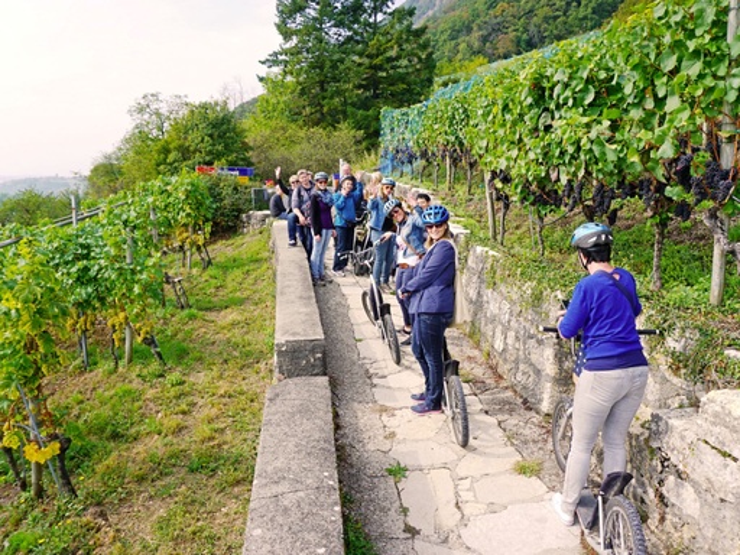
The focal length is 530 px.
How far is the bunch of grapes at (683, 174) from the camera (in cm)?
388.0
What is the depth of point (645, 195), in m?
4.254
